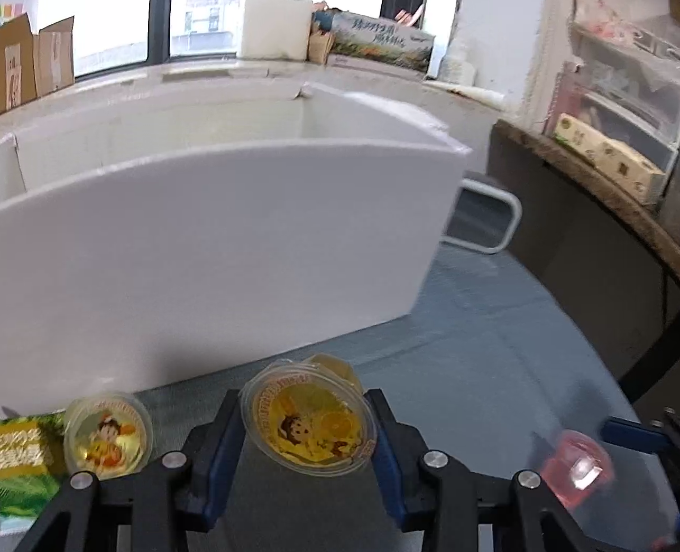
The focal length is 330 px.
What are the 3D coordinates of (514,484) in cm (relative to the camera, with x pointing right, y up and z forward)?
(4.6, -5.0, 6.1)

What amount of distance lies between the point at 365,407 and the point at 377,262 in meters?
0.086

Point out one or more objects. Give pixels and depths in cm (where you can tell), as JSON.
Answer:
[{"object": "worktop", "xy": [470, 370], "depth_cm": 19.4}, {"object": "green snack packet", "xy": [20, 463]}, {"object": "white box", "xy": [185, 264], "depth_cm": 11.0}, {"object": "yellow jelly cup", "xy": [308, 426], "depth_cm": 9.4}]

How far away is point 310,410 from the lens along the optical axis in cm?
9.6

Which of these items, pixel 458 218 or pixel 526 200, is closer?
pixel 458 218

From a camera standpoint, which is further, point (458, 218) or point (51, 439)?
point (458, 218)

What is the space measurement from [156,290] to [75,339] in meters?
0.044

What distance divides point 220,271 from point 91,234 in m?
0.052

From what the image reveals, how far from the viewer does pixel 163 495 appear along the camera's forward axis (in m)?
0.053

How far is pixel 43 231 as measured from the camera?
7.0cm

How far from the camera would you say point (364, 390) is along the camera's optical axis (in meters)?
0.171

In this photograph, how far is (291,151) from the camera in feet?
0.344

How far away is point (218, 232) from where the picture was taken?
10.9cm

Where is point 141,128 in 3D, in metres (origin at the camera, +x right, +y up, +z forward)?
(-0.165, 0.134, 0.222)

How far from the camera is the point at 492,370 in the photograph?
0.197 meters

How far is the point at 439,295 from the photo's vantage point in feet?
0.811

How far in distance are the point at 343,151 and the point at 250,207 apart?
0.040 m

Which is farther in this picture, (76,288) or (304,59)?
(304,59)
